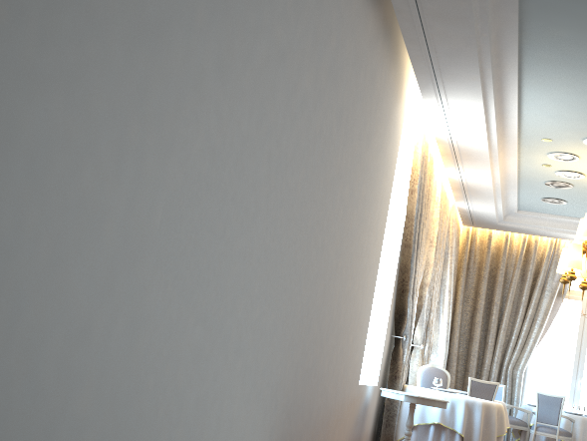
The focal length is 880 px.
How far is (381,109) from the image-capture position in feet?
29.4

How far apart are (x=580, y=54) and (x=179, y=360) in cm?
581

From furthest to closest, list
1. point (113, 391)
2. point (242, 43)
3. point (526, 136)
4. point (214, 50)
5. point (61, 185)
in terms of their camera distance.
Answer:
point (526, 136) > point (242, 43) > point (214, 50) > point (113, 391) > point (61, 185)

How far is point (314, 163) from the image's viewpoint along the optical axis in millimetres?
6711

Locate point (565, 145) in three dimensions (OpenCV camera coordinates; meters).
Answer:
(3.60, -1.00, 11.85)

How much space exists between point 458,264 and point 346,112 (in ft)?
35.6

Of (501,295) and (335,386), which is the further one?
(501,295)

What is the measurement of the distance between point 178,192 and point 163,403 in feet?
3.57

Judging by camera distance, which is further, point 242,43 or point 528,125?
point 528,125

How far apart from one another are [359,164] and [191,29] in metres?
4.30

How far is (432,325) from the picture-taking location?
1434cm

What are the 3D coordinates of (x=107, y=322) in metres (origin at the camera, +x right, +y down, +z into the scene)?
(-0.79, 0.43, 3.74)

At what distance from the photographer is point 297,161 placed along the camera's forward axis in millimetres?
6248

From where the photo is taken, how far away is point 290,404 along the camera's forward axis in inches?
277

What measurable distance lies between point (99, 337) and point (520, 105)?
792 centimetres

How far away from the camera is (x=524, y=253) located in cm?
1743

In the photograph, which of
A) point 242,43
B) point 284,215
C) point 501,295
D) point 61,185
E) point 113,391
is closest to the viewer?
point 61,185

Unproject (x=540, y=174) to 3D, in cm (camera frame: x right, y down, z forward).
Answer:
(376, -71, 1361)

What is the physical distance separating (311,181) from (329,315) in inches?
68.0

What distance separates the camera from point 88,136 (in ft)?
11.0

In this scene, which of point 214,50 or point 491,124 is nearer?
point 214,50

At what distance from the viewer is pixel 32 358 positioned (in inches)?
126

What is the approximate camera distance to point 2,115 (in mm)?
2815
